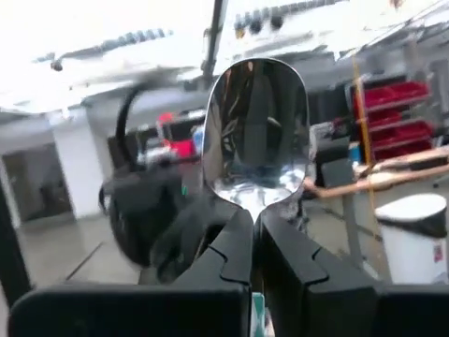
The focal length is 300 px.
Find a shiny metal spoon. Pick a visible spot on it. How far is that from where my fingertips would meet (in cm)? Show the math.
Where the fingertips would meet: pixel (253, 222), depth ≈ 10.9 cm
Shiny metal spoon: pixel (254, 154), depth ≈ 10.9 cm
Ahead = object depth - fingertip depth = 10.9 - 10.9 = 0.0 cm
Right of the fingertips ≈ 0.1 cm
Down from the fingertips ≈ -2.4 cm
Distance = √(ahead² + right² + down²) = √(0.0² + 0.1² + (-2.4)²) = 2.4 cm
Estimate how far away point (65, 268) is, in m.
3.751
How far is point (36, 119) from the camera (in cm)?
513.0
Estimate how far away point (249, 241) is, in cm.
7.8
